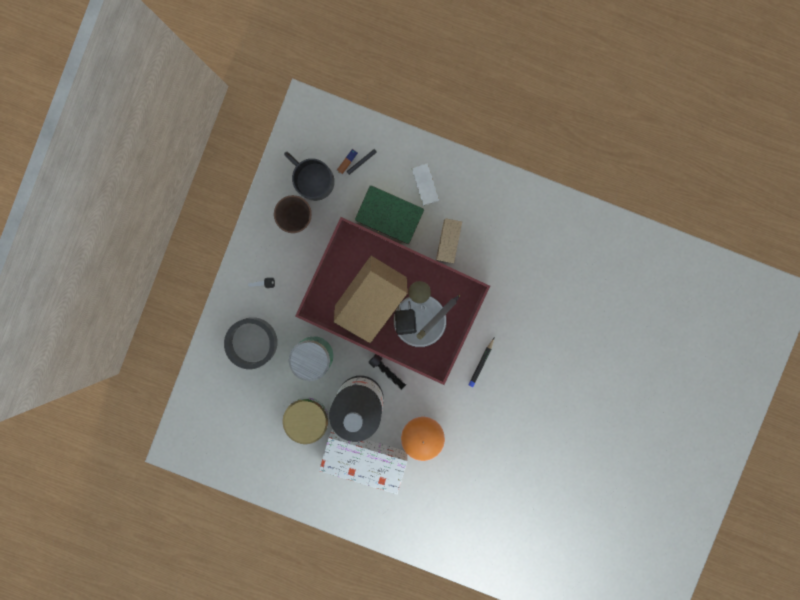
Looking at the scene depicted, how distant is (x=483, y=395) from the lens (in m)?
2.094

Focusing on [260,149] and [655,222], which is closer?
[655,222]

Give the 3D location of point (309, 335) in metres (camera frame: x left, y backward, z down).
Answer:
(0.171, -2.091, 0.067)

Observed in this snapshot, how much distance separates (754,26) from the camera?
9.304 ft

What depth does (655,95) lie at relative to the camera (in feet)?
9.328

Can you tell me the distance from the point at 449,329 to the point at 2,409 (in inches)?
32.78

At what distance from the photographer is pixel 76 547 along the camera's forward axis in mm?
2892

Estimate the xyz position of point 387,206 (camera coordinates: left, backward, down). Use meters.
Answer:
(0.023, -2.056, -0.174)

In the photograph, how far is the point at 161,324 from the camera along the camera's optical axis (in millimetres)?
2869

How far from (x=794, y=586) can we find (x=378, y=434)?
1.420 meters

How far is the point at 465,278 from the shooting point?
2.083 metres

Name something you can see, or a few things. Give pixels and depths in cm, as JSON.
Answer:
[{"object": "plug", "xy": [405, 321], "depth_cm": 202.1}, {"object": "box", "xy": [370, 299], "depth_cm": 198.4}]

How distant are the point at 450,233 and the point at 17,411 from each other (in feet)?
2.932

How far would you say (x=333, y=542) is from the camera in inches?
113.75

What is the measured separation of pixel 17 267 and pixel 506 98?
145.1 cm

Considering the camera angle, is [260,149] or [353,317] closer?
[353,317]

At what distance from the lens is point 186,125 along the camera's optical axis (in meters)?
2.563
